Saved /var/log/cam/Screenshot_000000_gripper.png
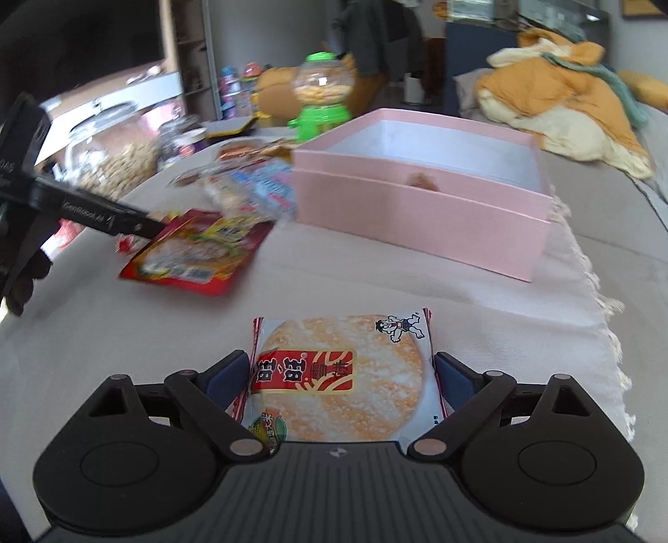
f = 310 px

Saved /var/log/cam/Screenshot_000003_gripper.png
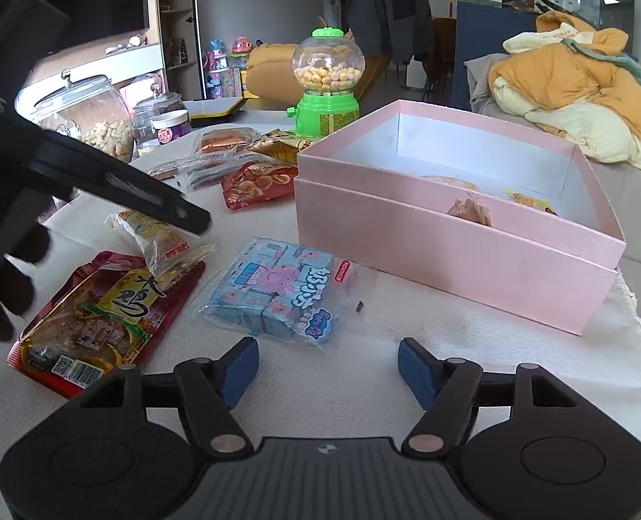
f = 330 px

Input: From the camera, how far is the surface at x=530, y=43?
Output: about 873 millimeters
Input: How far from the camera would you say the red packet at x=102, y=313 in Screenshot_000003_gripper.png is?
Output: about 154 millimeters
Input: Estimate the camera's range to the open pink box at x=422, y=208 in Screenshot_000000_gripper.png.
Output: about 206 millimeters
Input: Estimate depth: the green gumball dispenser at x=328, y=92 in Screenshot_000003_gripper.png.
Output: about 356 millimeters
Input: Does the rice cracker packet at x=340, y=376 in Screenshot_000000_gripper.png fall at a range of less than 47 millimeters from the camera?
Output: no
